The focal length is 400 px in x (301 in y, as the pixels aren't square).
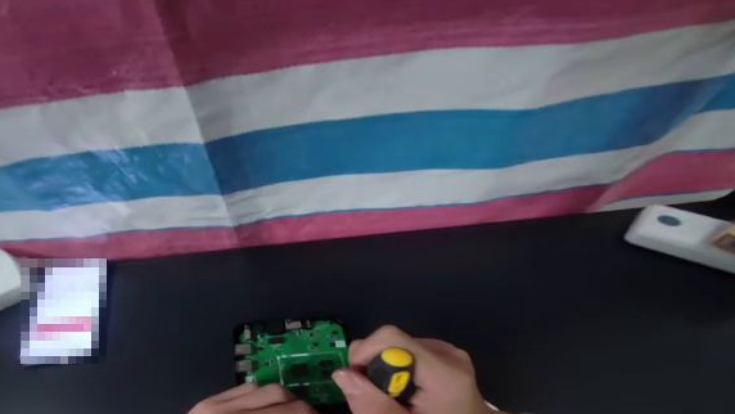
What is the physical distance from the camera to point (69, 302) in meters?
0.350

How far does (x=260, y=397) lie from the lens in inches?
9.46

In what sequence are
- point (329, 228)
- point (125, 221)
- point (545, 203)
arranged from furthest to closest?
point (545, 203) > point (329, 228) > point (125, 221)

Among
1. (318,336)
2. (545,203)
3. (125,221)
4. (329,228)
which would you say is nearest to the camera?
(318,336)

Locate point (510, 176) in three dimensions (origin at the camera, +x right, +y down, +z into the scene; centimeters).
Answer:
(13.1, -3.3, 45.0)

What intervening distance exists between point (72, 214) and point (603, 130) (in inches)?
20.13

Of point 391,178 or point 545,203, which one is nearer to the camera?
point 391,178

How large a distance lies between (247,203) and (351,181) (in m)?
0.108

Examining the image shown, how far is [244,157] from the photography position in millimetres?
367

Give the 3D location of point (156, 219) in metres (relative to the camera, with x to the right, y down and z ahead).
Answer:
(-0.223, 0.013, 0.400)

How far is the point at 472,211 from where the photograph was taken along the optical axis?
511 mm

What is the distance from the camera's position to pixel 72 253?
0.410m

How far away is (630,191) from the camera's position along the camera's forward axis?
22.89 inches

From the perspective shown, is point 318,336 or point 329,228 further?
point 329,228

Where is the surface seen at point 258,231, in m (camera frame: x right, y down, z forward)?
(-0.124, 0.034, 0.452)

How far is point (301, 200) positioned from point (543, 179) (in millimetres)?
243

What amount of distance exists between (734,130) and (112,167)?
0.646 metres

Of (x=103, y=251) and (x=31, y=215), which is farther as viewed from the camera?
(x=103, y=251)

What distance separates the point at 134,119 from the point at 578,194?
0.469 metres

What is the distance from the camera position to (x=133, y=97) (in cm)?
28.8

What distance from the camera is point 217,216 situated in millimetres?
410

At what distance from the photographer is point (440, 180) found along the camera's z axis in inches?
17.36

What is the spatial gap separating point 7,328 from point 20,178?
206 mm
